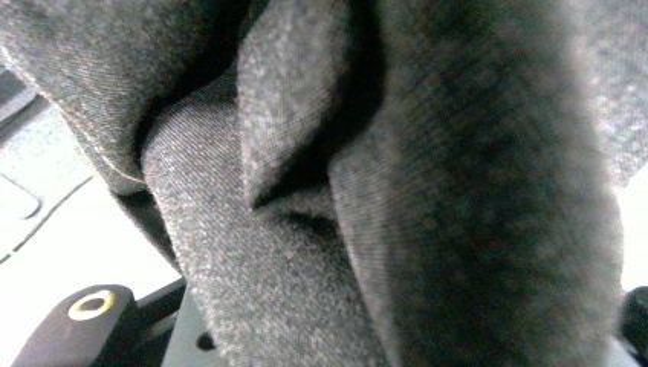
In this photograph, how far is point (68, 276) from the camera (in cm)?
34.7

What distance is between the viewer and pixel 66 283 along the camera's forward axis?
0.343 m

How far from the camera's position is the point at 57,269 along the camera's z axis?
0.351 m
